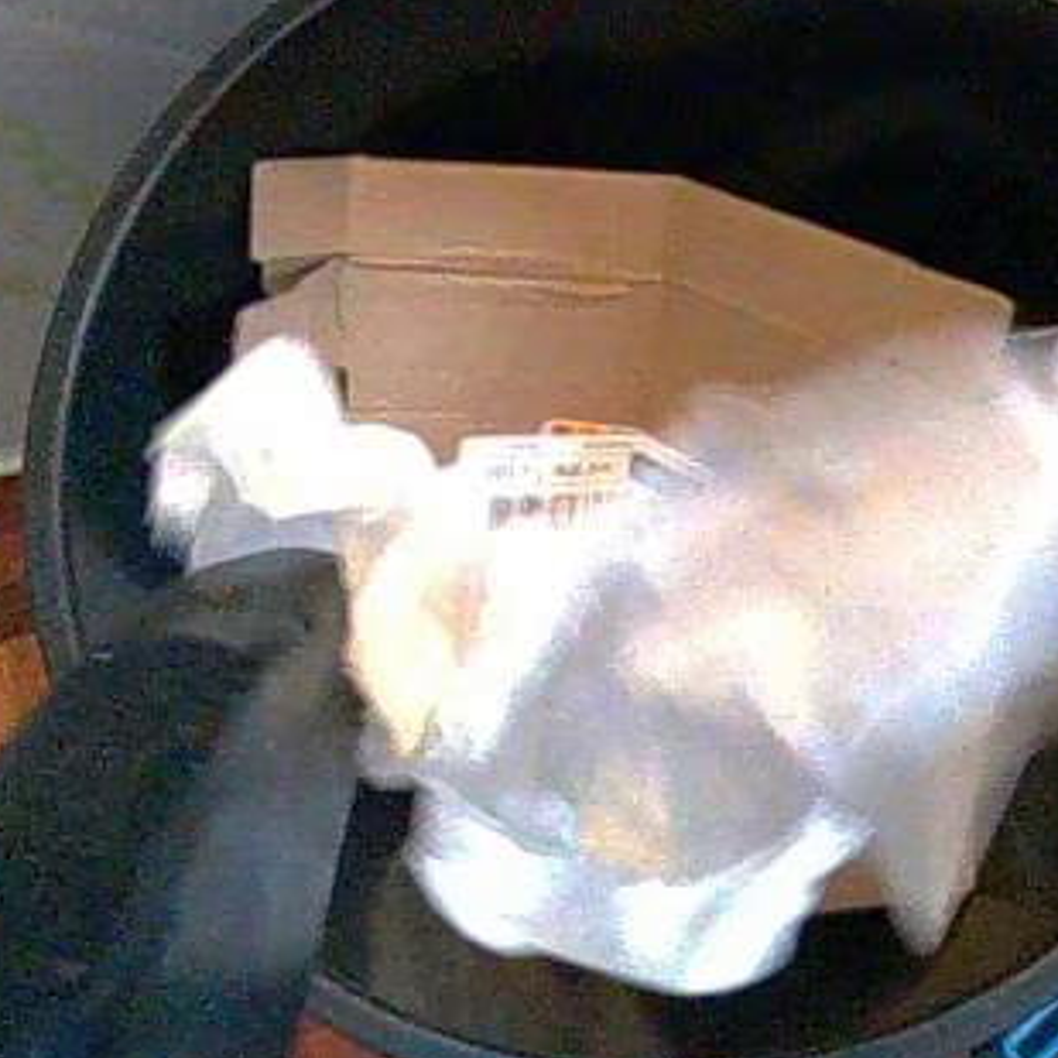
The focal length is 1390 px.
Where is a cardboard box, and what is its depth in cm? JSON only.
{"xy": [484, 299], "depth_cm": 40.1}
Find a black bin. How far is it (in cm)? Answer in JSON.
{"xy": [789, 42], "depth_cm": 38.8}
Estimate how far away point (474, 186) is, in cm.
38.6
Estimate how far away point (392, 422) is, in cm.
40.2
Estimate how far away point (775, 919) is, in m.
0.313
